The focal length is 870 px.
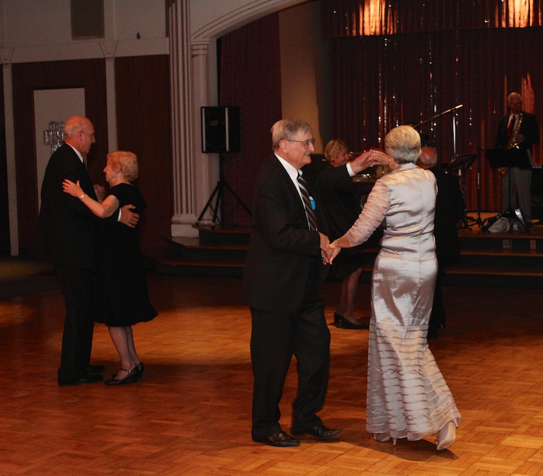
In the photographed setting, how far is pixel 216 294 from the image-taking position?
9.19 metres

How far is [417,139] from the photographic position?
3957 mm

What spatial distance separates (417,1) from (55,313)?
7.80 meters

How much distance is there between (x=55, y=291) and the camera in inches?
377

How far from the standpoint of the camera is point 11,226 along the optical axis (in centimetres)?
1302

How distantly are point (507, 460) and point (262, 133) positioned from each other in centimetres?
893

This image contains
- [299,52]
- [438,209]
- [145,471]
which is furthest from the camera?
[299,52]

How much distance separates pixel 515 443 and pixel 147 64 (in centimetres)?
919

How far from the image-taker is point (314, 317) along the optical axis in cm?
411

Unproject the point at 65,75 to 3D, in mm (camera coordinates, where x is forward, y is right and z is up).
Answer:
(12523, -2949, 2327)

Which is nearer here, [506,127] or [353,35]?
[506,127]

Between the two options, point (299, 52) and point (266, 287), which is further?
point (299, 52)

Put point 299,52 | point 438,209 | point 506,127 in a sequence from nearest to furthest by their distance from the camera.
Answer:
point 438,209 < point 506,127 < point 299,52

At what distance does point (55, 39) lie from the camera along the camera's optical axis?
12578 millimetres

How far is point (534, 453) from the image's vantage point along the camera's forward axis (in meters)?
3.91

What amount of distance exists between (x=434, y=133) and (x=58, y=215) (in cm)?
954

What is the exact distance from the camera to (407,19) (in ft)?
43.5

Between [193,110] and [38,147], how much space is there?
2.51 m

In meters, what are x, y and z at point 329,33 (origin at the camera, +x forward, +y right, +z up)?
(13.84, 0.92, 3.24)

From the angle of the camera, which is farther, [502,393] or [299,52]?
[299,52]

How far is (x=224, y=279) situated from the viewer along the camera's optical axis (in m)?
10.3

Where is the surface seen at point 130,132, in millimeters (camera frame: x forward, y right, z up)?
(12320, -1992, 1483)

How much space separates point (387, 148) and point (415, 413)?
1196 mm
